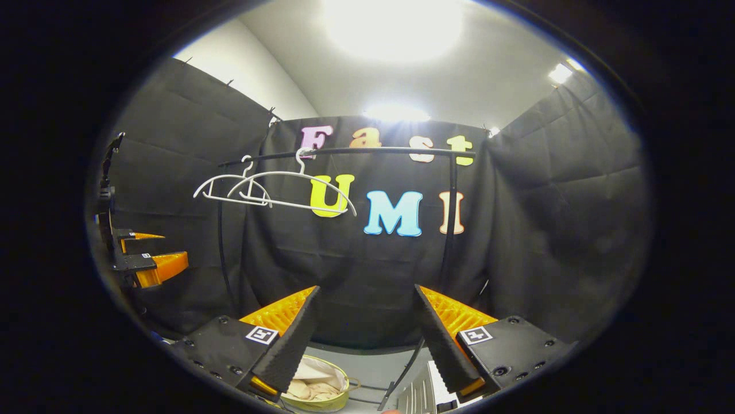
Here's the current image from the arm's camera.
Question: Estimate how far from the lens the point at column 464, row 130 is. (in centimeters) Just the number.
Answer: 112.3

Question: Is the point at column 370, row 131 nearer than 190cm to the camera or not? Yes or no?
Answer: yes

Question: Where along the depth axis is the point at column 338, row 243, counting from the camera? (in centimeters) Just the number.
Answer: 107.7

Question: what depth is the point at column 493, row 173 at
(in centimeters) Just the number.
Answer: 100.0

Question: If I drew a straight line from the point at column 223, row 150 to the point at column 464, row 130, how long would it be? (in centimeters) Just the number.
Answer: 167.1

Question: Tell me the distance between the point at column 497, row 145 and the point at column 493, row 173. (in centimeters) Just the number.
Answer: 22.3

Question: Camera-to-point at column 236, row 147 range? (in centimeters) Just the number.
Answer: 93.5

